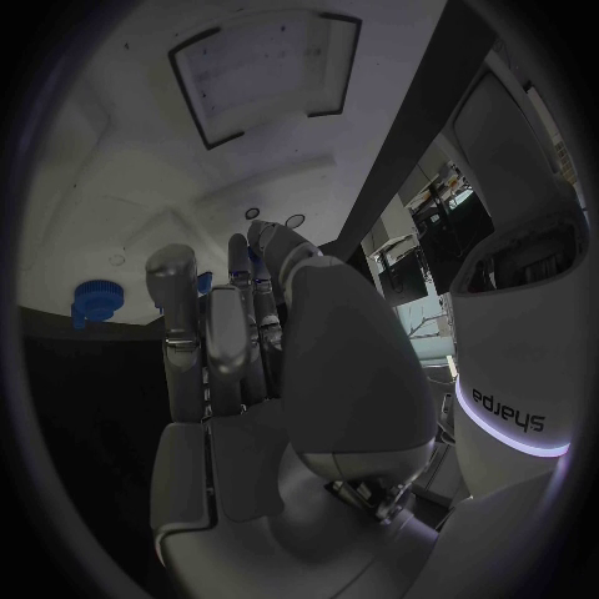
Identify the one closer to the camera: point 403,237 or point 346,186. Answer: point 346,186
Is point 228,217 less than 90 millimeters from the camera? Answer: No.
Of point 394,175 and point 275,174, which lies nearer to the camera? Answer: point 275,174
